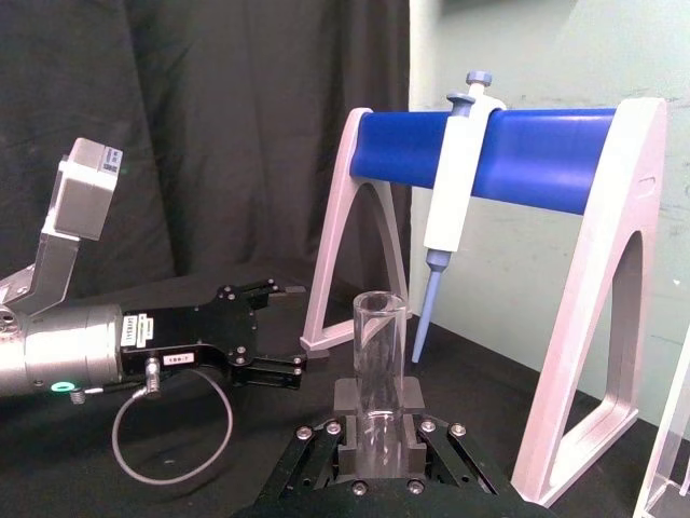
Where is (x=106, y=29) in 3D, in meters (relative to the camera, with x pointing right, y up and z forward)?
(-0.322, 0.311, 0.569)

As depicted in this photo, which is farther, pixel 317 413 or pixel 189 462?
pixel 317 413

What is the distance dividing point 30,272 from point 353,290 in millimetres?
488

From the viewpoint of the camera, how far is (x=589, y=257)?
26.0 centimetres

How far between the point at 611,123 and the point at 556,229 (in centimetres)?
50.6

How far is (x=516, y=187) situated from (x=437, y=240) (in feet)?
0.229

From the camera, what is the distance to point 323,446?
131 mm

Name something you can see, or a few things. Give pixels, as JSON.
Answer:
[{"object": "test tube", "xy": [380, 356]}]

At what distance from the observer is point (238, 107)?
2.362 feet

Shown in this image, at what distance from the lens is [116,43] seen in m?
0.581

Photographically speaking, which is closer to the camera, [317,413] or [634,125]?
[634,125]

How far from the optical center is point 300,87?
0.758m

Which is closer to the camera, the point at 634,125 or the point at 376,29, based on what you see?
the point at 634,125

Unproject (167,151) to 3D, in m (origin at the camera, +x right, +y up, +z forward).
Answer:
(-0.286, 0.175, 0.686)

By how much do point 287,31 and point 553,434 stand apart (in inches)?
27.88

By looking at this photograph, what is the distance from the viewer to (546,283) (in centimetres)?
76.3

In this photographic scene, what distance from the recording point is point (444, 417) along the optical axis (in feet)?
1.328

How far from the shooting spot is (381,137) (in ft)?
1.429
